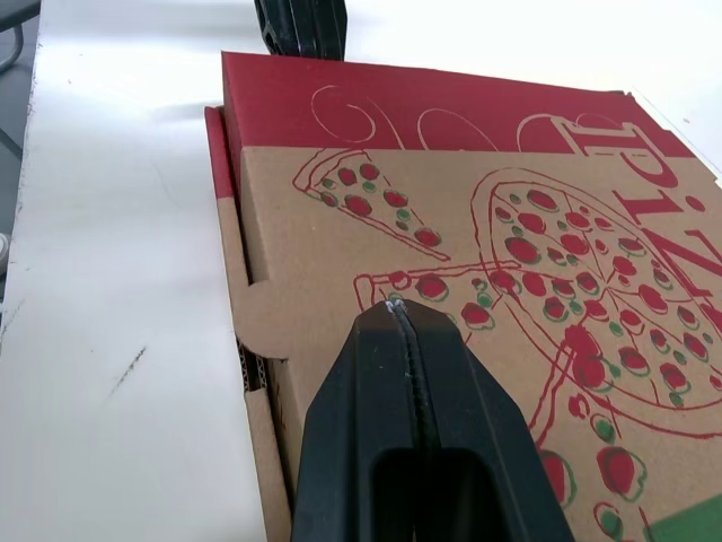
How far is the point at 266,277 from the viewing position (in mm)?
110

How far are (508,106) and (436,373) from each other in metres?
0.154

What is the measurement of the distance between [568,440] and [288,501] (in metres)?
0.064

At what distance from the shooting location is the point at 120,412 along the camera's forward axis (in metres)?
0.158

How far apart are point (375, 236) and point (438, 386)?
66 millimetres

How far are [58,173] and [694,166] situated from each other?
0.301 m

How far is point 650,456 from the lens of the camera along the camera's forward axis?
10.4cm

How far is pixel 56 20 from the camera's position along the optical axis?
10.82 inches

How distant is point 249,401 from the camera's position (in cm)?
11.4

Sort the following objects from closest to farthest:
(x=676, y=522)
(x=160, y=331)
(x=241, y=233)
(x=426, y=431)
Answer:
(x=426, y=431), (x=676, y=522), (x=241, y=233), (x=160, y=331)

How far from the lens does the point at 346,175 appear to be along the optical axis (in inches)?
5.35

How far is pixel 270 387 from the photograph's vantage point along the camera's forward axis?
10.9cm

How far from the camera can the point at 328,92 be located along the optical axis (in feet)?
0.513

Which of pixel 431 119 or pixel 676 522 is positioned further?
pixel 431 119

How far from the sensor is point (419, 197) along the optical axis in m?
0.139

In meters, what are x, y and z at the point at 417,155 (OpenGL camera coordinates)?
(0.019, 0.040, -0.150)

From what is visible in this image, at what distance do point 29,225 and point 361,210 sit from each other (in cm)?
16.2

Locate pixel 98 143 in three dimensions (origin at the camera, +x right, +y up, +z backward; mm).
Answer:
(-136, 66, -226)

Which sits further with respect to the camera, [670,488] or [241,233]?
[241,233]

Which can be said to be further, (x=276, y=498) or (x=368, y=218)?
(x=368, y=218)

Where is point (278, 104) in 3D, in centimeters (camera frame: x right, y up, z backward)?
(-2.8, 5.5, -14.6)

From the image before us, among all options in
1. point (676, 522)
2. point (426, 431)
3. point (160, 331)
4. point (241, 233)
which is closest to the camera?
point (426, 431)

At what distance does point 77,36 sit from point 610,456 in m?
0.343
